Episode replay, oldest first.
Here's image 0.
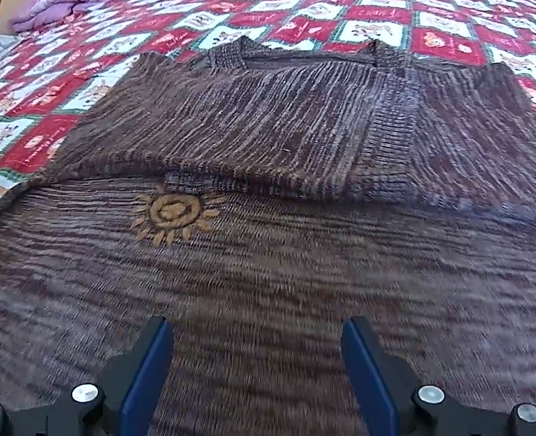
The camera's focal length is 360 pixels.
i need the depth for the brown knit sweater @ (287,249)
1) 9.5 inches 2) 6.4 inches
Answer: 2
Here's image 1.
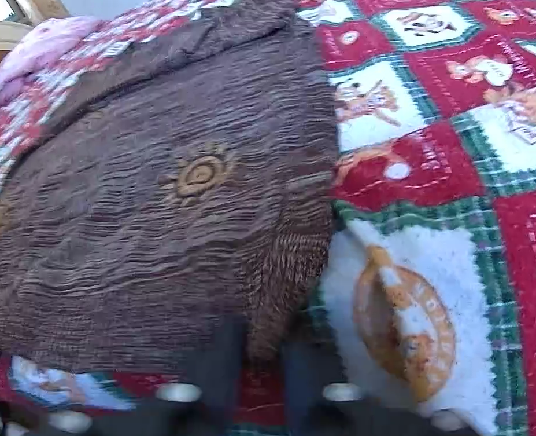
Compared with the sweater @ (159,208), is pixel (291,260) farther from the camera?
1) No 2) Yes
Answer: 1
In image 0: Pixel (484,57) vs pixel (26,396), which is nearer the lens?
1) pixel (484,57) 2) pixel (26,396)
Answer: 2
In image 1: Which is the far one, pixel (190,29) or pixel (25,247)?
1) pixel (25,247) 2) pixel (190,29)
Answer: 2
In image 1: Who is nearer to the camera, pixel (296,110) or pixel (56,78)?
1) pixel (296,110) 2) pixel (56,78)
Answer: 1
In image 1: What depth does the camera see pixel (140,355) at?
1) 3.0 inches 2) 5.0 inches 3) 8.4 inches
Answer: 2
